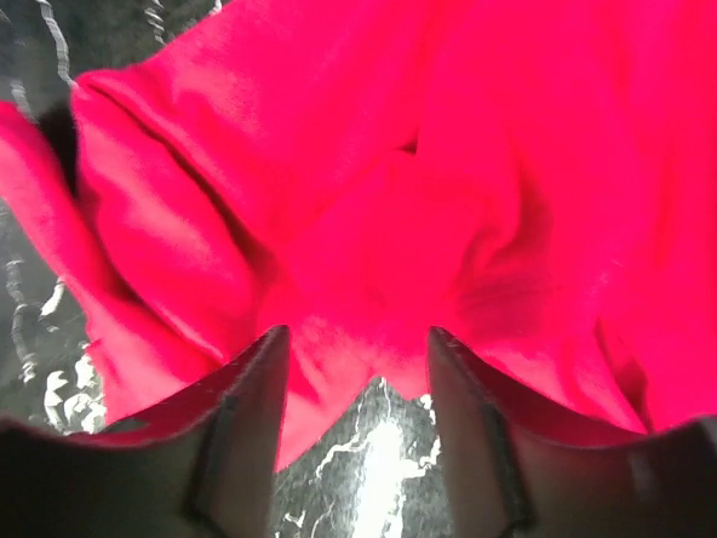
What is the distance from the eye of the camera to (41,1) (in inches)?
6.57

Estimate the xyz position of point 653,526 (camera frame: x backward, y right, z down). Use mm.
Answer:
(-40, 25, 22)

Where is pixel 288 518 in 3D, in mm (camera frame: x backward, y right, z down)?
(-243, -36, 129)

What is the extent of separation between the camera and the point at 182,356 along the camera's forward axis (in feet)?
0.49

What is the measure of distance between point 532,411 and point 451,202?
81 mm

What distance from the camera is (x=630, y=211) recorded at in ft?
0.47

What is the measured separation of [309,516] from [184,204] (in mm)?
175

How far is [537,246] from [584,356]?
40mm

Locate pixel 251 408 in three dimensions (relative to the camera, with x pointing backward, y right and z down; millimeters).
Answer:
(-97, -22, 29)

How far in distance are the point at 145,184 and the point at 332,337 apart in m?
0.08

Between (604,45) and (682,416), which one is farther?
(682,416)

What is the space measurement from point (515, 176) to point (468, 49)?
39 mm

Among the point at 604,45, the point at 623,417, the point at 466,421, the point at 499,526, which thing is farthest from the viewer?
the point at 623,417

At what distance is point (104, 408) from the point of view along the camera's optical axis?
23.5cm

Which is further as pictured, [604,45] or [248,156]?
[248,156]

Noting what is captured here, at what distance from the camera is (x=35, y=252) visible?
0.677ft

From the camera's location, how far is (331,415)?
194mm

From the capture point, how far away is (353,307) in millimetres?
163

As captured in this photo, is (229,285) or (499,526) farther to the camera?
(229,285)

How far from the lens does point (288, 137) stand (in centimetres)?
15.3

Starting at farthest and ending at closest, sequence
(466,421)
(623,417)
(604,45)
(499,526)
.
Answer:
(623,417), (604,45), (466,421), (499,526)

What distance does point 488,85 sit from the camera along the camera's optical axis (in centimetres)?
13.8

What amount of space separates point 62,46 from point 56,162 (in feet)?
0.14
